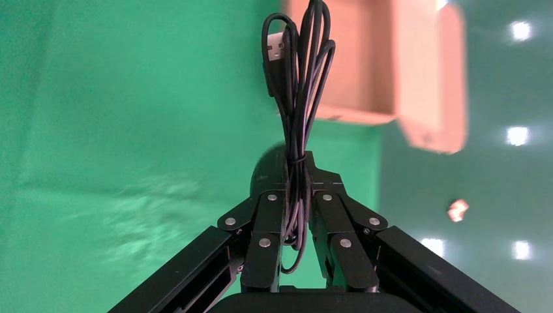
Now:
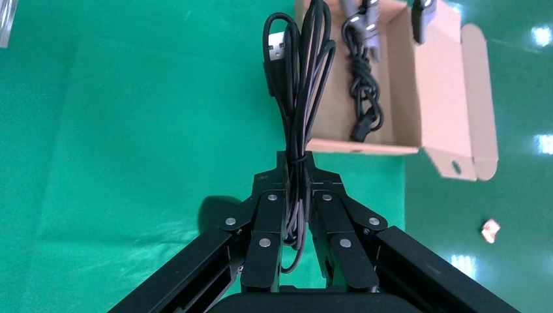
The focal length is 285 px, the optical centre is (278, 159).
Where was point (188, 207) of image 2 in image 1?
[172, 163]
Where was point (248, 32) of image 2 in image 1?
out of view
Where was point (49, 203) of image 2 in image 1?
[32, 152]
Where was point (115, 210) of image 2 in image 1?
[99, 162]
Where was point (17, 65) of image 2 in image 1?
out of view
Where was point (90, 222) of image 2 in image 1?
[74, 172]
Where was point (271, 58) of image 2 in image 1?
on the gripper
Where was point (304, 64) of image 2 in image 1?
moved
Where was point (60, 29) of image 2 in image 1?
out of view
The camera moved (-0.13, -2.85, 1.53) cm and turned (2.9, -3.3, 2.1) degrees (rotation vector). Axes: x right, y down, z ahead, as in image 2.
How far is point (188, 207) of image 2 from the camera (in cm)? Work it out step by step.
Same point in image 1: (172, 163)
Lens distortion: small
With the camera's turn undone = (172, 163) rotated by (-2.9, 3.3, -2.1) degrees = (191, 181)
Shift in y = 181 - 207 = -26 px
Pixels from centre = 181 - 159 = 22 px
Depth = (focal length · move down - pixels from centre · move ahead) / shift = (285 · (-2.85) - 22 · 1.53) / (-26) = (-812.25 - 33.66) / (-26) = -845.91 / (-26) = 32.5 cm
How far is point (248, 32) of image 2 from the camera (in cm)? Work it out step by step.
Same point in image 1: out of view, so can't triangulate
Estimated depth ≈ 36.5 cm
